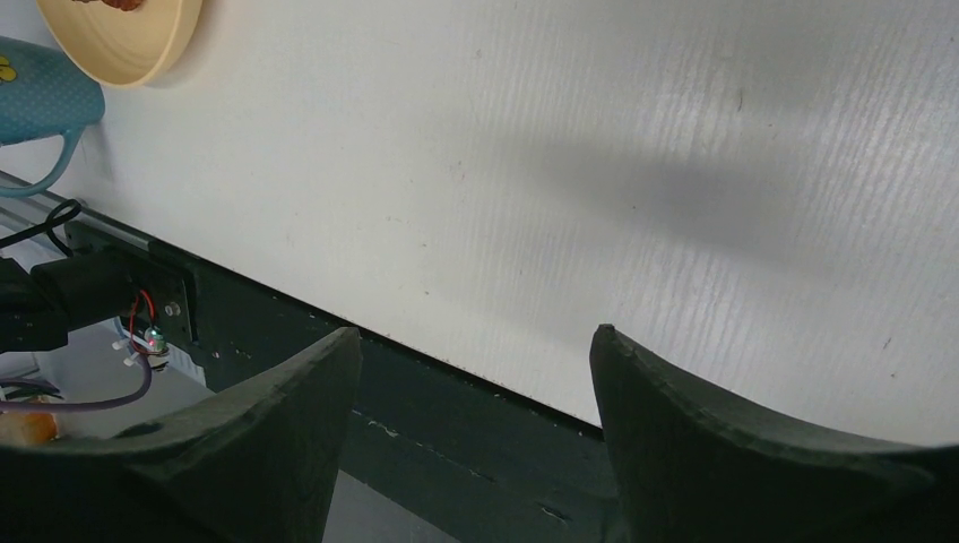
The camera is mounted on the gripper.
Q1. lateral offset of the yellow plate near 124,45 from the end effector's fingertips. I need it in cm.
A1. Left 26 centimetres

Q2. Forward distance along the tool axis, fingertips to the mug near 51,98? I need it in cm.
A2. Roughly 25 centimetres

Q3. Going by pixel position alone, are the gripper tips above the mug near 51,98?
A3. No

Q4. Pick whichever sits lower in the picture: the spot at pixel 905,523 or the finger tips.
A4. The spot at pixel 905,523

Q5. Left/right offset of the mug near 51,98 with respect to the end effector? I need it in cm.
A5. Left 32 centimetres

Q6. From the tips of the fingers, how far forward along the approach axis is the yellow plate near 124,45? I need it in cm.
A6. Roughly 27 centimetres

